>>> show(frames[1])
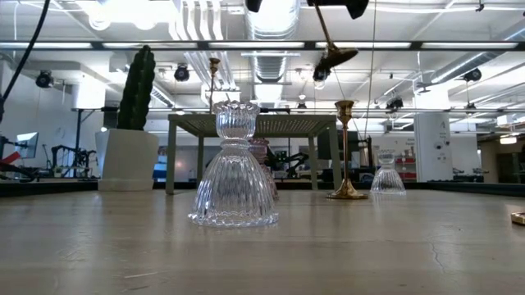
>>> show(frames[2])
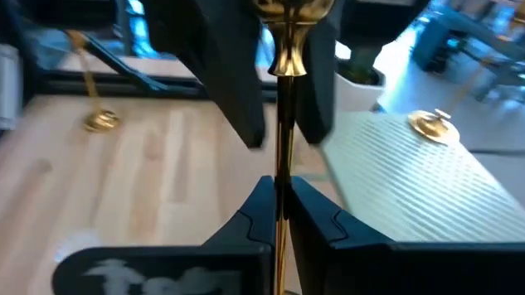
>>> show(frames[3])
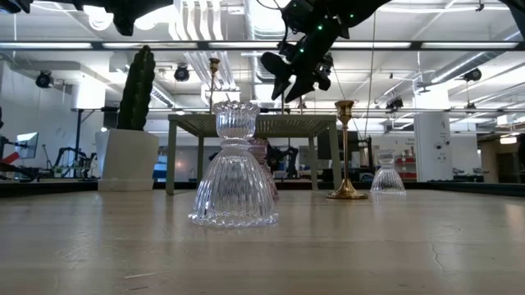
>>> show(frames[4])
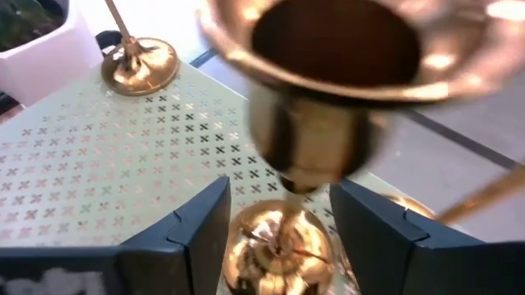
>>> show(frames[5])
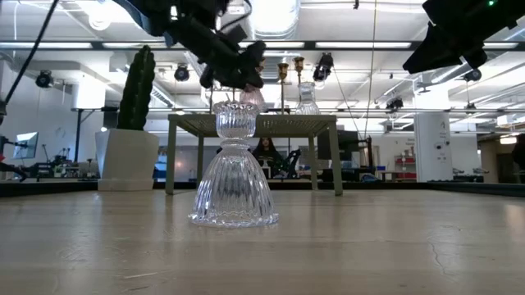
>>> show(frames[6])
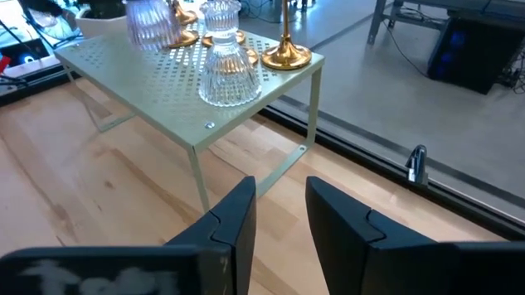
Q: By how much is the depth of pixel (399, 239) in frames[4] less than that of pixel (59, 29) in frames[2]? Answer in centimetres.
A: 5.5 cm
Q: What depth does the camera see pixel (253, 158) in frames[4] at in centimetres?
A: roughly 19.6 cm
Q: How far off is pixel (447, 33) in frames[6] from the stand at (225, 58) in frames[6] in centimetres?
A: roughly 237.9 cm
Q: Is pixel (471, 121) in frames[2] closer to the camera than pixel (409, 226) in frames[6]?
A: nope
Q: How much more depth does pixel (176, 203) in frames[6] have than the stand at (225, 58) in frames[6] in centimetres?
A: roughly 10.7 cm
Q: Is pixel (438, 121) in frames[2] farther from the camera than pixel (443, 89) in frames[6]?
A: nope
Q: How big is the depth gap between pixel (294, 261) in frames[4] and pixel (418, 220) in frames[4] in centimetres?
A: roughly 7.8 cm
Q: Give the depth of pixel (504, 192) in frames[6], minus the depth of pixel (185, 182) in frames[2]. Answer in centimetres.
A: 94.6 cm
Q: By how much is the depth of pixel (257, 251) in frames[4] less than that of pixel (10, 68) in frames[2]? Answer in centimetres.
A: 34.2 cm
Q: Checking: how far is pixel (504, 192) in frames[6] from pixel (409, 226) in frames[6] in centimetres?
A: roughly 152.7 cm
